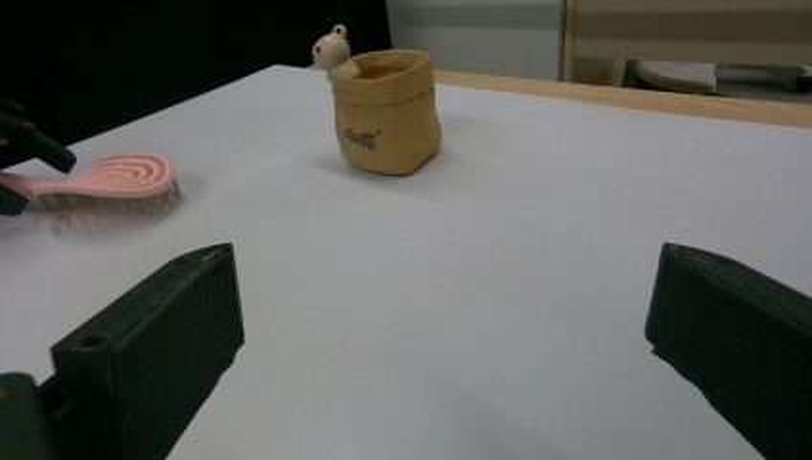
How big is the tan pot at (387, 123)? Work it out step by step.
Real size ~ 7.6 cm
Edge pixels: (336, 117), (436, 108)
Size in pixels = sqrt((436 - 336)**2 + (117 - 108)**2) = 100 px
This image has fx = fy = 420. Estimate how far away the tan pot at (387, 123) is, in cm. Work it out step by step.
Distance = focal length * real size / size in pixels = 420 * 7.6 / 100 = 31.9 cm
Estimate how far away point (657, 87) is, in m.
1.705
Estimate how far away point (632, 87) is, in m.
1.810
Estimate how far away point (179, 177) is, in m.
0.391
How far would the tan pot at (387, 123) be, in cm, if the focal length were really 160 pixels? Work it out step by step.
Distance = focal length * real size / size in pixels = 160 * 7.6 / 100 = 12.2 cm
